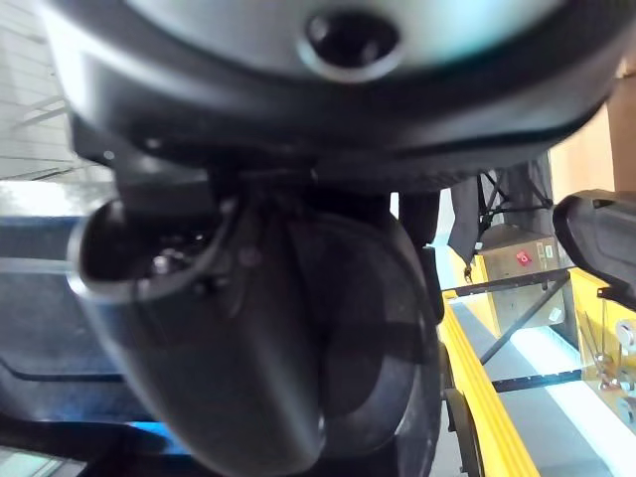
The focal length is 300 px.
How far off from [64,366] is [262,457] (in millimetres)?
77

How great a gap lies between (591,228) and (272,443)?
0.488 m

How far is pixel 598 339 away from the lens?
91.2 centimetres

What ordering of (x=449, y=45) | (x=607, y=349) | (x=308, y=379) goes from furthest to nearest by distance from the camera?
(x=607, y=349) → (x=308, y=379) → (x=449, y=45)

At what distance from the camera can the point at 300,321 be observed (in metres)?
0.068

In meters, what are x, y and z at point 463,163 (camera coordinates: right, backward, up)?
(0.028, -0.060, 0.016)

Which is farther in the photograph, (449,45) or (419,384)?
(419,384)

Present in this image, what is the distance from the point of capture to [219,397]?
6.2 centimetres

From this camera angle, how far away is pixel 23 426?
11.9cm

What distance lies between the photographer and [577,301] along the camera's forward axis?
99.3 centimetres

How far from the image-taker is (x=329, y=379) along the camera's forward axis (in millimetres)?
79

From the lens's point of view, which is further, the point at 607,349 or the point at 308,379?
the point at 607,349

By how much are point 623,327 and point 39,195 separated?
1.161 meters

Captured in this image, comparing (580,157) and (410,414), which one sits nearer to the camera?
(410,414)

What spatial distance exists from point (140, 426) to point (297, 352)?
0.095 metres

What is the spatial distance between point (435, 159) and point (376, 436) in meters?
0.075

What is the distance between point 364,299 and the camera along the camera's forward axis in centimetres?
7.3

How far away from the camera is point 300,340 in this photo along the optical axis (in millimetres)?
68

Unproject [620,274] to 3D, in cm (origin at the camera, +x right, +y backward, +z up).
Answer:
(35.9, -35.8, -3.8)

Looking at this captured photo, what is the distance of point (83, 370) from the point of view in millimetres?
100

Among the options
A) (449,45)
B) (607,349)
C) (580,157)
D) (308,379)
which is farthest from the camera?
(607,349)

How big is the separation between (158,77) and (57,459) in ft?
0.562

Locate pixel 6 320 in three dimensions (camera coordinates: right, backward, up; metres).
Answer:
(-0.095, -0.088, -0.023)
